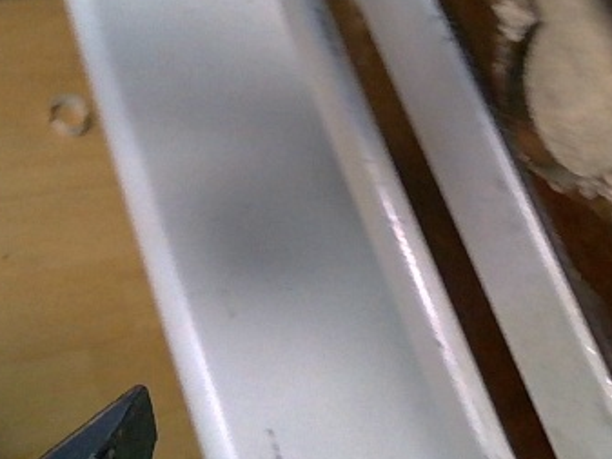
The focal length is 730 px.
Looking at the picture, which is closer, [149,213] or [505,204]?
[505,204]

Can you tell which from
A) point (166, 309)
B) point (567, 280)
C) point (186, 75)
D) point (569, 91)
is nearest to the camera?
point (567, 280)

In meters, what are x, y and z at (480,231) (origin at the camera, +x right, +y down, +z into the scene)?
(0.045, 0.000, 0.182)

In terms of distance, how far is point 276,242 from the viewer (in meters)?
0.350

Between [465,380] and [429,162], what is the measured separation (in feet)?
0.209

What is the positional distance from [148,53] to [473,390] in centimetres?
28.0

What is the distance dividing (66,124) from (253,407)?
3.310 ft

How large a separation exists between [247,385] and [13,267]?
0.874m

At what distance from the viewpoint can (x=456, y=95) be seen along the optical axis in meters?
0.184

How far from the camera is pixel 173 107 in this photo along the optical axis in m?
0.369

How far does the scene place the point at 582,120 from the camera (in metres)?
0.212

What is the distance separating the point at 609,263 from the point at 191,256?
21.7 cm

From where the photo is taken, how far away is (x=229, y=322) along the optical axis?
327 mm

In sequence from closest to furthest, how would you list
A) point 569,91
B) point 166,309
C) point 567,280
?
1. point 567,280
2. point 569,91
3. point 166,309

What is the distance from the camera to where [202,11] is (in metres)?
0.402

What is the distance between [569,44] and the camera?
0.739 feet

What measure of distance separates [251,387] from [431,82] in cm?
17.4

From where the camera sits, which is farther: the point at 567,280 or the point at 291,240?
the point at 291,240

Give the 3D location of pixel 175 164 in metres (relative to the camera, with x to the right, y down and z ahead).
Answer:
(-0.062, -0.031, 0.355)

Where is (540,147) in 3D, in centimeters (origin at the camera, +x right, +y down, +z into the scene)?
(5.9, -2.1, 17.7)

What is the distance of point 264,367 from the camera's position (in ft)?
1.055

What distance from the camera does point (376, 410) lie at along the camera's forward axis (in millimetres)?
326

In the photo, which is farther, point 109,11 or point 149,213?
point 109,11
